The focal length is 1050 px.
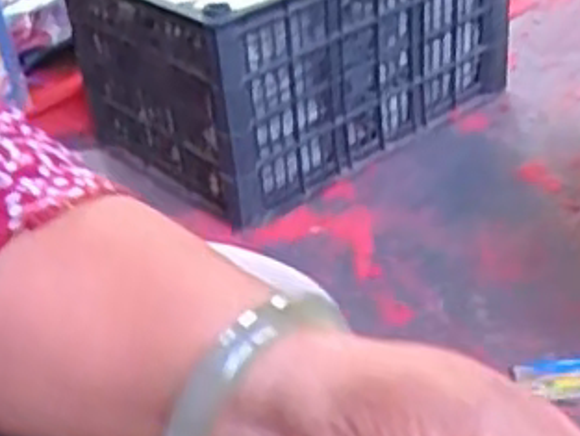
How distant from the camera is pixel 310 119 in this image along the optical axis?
1312mm

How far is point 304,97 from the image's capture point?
1.29m

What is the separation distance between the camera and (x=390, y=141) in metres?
1.41

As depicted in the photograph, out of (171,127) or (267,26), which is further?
(171,127)

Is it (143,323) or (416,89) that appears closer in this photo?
(143,323)

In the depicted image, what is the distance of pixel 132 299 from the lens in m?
0.33

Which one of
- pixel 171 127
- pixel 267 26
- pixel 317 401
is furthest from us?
pixel 171 127

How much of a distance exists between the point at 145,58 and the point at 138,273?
998 millimetres

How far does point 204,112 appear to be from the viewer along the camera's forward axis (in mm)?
1224

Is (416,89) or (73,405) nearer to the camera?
(73,405)

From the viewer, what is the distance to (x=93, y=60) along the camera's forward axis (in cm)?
141.8

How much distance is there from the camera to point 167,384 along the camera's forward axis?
31.5 centimetres

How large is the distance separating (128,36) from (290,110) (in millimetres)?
227

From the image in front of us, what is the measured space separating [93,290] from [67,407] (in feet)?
0.12

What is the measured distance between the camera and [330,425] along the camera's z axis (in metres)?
0.29

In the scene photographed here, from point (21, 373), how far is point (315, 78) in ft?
3.20

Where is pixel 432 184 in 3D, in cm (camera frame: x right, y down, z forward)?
(18.5, -4.3, 135.5)

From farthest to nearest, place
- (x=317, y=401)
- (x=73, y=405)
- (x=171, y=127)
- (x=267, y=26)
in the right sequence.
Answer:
(x=171, y=127), (x=267, y=26), (x=73, y=405), (x=317, y=401)

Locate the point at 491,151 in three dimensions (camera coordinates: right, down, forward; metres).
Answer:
(0.260, -0.086, 1.346)

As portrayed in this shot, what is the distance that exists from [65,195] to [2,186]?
2.1cm

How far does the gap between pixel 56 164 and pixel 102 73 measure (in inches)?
41.92

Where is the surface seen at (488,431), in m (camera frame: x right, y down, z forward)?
(0.051, 0.055, 0.272)

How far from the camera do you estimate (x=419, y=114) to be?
1.42 m
